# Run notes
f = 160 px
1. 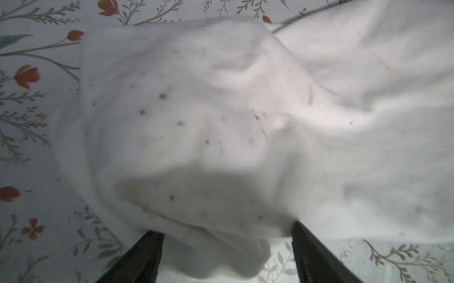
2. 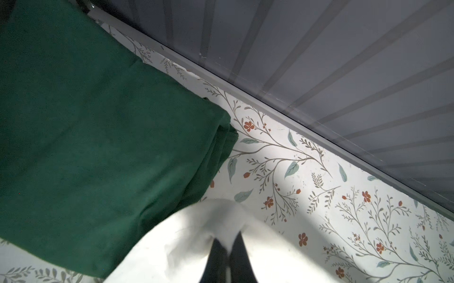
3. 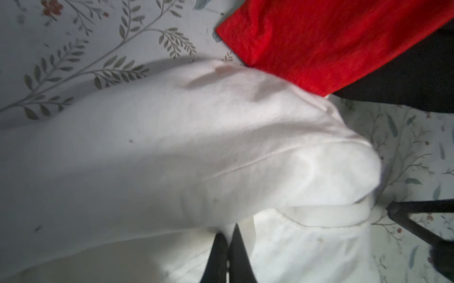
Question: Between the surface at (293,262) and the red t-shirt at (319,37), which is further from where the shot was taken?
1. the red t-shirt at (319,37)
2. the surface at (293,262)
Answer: 2

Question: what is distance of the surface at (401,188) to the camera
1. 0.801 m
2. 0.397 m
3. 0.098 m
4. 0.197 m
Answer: 4

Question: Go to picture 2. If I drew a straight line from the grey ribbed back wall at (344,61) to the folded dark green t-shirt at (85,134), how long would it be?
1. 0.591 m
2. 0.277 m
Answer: 2

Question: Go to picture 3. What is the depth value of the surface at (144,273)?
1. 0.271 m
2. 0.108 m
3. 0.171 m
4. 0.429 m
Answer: 2

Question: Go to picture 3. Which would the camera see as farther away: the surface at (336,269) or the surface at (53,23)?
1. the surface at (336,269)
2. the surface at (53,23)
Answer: 1

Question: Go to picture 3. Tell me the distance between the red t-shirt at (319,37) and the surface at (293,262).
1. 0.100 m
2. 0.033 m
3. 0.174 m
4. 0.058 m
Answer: 3

